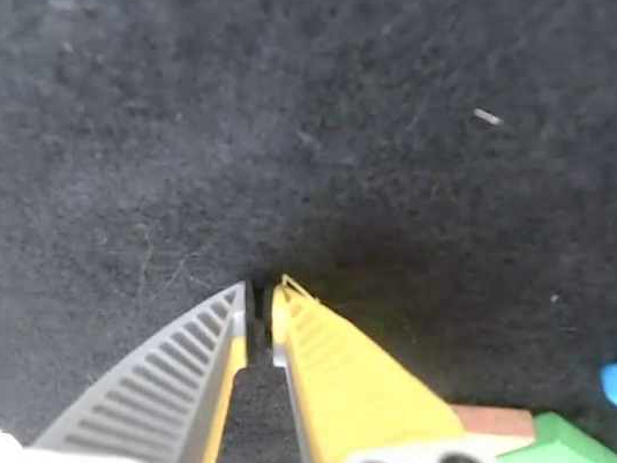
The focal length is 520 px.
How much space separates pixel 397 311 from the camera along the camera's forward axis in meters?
0.104

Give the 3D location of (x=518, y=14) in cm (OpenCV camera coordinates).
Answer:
(2.5, -2.6, 6.3)

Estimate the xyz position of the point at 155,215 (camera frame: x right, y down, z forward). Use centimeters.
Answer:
(-2.9, -0.3, 9.6)

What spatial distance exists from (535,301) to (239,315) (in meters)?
0.054

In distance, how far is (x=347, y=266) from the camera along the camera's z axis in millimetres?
98

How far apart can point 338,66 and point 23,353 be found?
123 millimetres

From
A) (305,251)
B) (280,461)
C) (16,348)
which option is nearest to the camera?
(305,251)

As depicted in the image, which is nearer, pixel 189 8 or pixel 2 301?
pixel 189 8

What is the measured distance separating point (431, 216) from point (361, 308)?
0.028 meters

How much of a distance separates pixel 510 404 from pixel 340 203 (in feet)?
0.220

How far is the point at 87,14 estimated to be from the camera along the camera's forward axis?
0.231ft

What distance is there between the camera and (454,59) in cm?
6.8

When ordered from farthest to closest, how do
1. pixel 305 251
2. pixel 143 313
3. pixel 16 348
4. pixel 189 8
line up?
1. pixel 16 348
2. pixel 143 313
3. pixel 305 251
4. pixel 189 8

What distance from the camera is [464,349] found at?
109 millimetres

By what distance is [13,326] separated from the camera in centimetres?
13.3

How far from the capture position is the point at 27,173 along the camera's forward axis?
3.68 inches

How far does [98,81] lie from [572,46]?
6.5 centimetres

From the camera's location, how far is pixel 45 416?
0.560 ft

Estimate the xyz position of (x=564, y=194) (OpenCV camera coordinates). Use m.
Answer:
(0.038, -0.006, 0.080)

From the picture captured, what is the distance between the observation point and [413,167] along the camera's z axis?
3.16 inches

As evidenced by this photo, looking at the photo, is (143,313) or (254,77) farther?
(143,313)

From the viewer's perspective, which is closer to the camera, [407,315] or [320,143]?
[320,143]

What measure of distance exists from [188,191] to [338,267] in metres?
0.031
